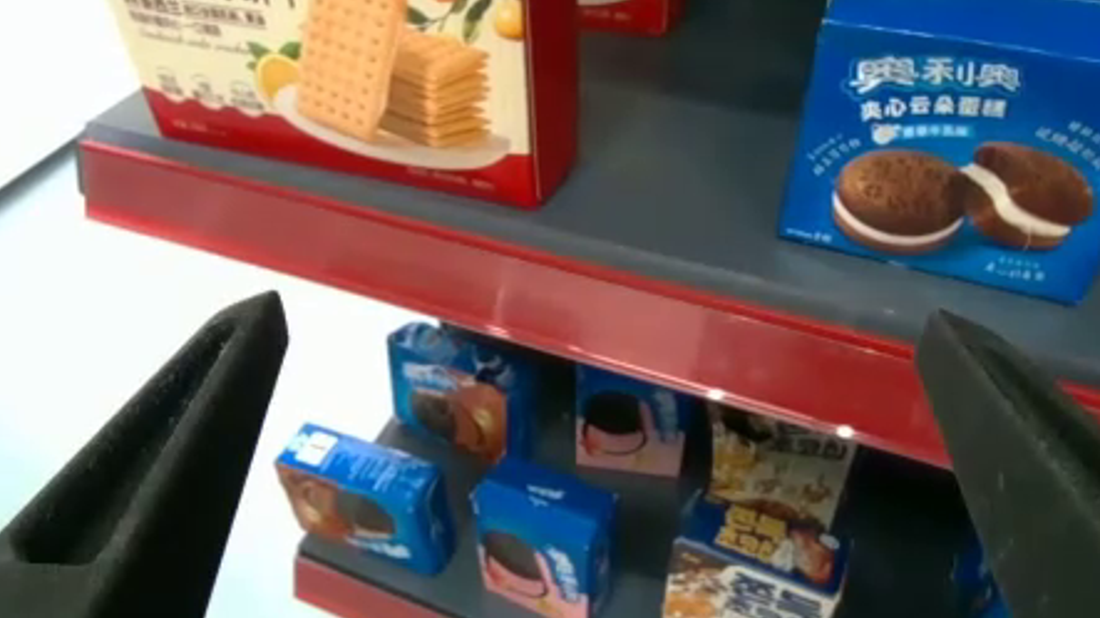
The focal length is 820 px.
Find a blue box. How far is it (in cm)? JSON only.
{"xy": [368, 497], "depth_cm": 64.4}
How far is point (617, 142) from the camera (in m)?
0.388
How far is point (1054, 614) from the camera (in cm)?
9.3
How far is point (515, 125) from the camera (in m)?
0.325
